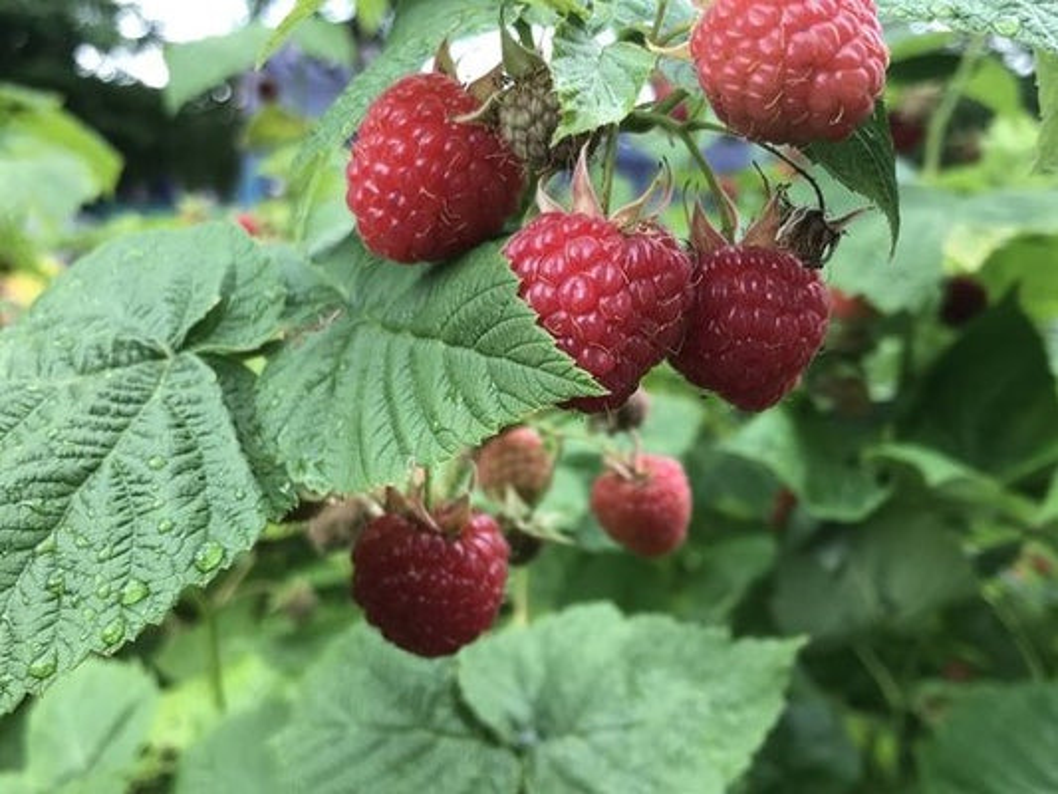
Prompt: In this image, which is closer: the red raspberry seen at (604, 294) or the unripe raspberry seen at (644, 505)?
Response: the red raspberry

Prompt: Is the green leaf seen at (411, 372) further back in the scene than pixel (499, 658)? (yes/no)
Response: no

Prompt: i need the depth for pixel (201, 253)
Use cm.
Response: 26.2 cm

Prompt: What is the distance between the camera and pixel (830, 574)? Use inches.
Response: 16.6 in

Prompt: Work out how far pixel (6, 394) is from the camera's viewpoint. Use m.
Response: 0.237 m

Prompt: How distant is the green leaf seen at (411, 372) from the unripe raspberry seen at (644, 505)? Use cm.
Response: 7.3 cm

